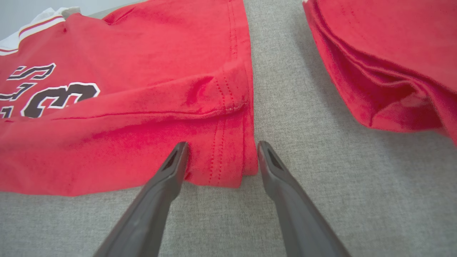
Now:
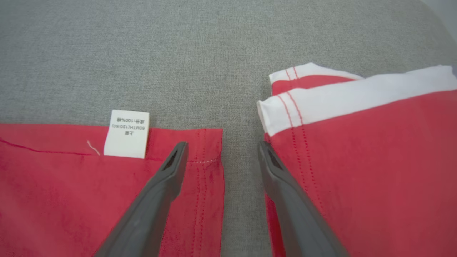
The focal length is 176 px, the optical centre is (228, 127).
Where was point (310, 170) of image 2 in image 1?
[354, 13]
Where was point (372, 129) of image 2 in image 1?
out of view
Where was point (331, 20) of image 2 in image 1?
out of view
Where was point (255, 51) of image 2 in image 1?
out of view
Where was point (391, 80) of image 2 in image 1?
out of view
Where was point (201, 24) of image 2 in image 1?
out of view
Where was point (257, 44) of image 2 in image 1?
out of view
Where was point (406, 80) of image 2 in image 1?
out of view
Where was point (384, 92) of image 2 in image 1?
out of view
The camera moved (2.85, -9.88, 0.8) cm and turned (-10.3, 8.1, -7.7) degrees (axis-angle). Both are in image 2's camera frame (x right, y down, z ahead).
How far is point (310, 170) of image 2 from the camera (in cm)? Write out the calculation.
Match in image 1: (354, 13)
Lens distortion: too large to triangulate
Estimated depth ≈ 9.0 cm
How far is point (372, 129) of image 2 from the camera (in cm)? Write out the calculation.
Match in image 1: out of view, so can't triangulate
Estimated depth ≈ 9.0 cm
